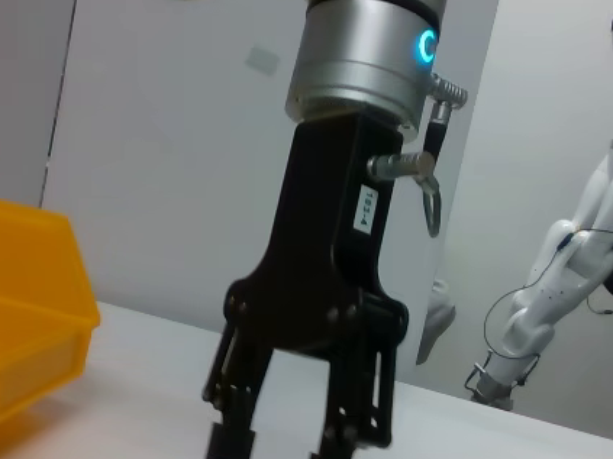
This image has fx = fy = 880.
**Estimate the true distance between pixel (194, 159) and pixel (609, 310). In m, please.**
That's roughly 1.759 metres.

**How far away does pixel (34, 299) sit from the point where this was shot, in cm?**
It's 54.0 centimetres away.

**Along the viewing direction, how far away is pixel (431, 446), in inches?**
Somewhere near 24.7 inches.

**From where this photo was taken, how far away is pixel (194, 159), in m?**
About 0.846 metres from the camera.

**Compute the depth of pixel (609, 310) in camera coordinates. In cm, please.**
233.9 centimetres from the camera.

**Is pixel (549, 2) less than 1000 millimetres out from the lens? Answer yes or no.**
no

